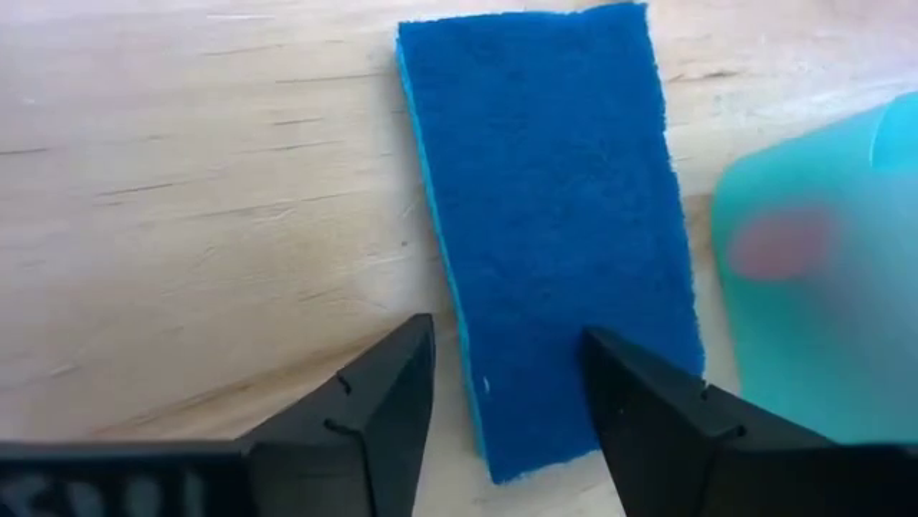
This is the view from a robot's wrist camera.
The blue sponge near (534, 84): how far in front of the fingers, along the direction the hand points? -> 0.016 m
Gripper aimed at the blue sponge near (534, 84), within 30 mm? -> no
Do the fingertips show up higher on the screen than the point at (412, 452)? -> yes
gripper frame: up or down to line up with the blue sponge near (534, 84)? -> up
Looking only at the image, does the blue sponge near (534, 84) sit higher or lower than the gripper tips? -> higher
